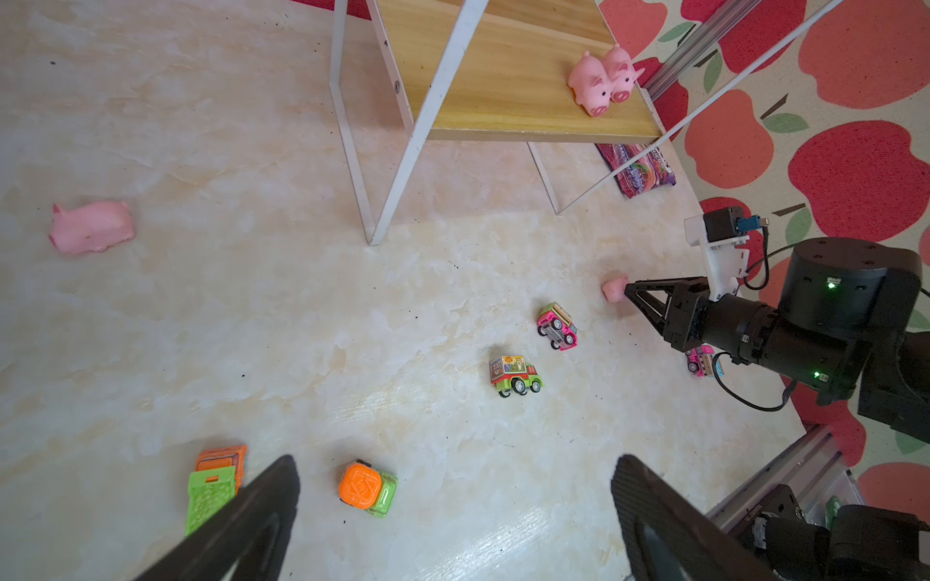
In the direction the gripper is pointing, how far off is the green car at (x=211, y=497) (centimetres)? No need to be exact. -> 7 centimetres.
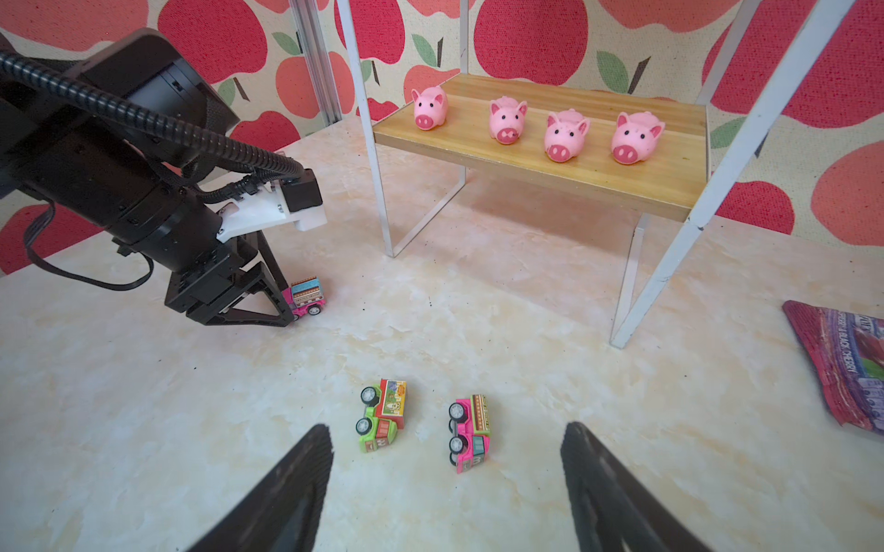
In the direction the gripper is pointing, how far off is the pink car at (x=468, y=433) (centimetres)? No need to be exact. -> 10 centimetres.
